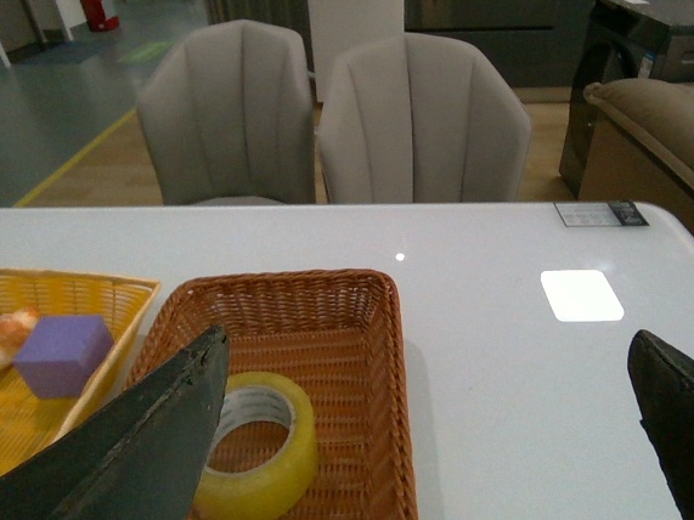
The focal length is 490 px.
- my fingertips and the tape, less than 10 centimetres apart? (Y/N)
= N
